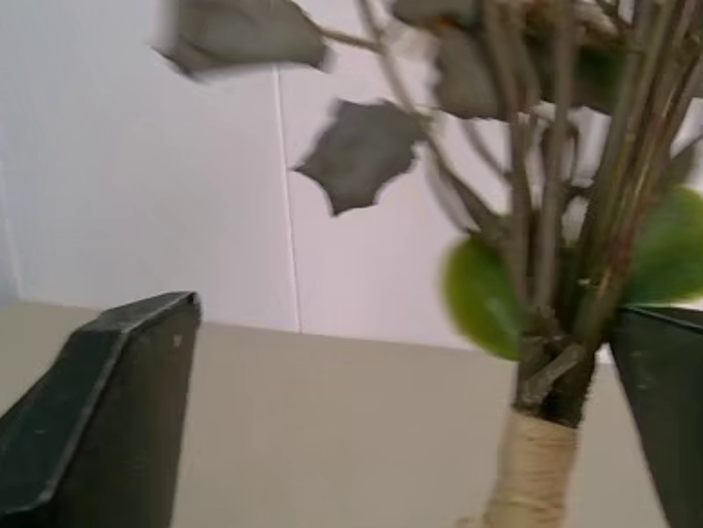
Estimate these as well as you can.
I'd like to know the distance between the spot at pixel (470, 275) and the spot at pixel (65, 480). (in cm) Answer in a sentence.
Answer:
Between the spot at pixel (470, 275) and the spot at pixel (65, 480), the distance is 7.3 centimetres.
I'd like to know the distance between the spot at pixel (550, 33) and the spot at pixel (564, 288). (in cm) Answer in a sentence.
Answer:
Between the spot at pixel (550, 33) and the spot at pixel (564, 288), the distance is 3.7 centimetres.
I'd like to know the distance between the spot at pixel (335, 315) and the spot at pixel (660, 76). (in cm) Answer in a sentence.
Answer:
Between the spot at pixel (335, 315) and the spot at pixel (660, 76), the distance is 56.2 centimetres.
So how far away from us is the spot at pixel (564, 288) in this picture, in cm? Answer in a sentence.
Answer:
The spot at pixel (564, 288) appears at a camera distance of 10.6 centimetres.
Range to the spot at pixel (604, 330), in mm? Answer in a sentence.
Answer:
The z-distance from the camera to the spot at pixel (604, 330) is 106 millimetres.
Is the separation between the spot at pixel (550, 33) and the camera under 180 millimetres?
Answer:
Yes
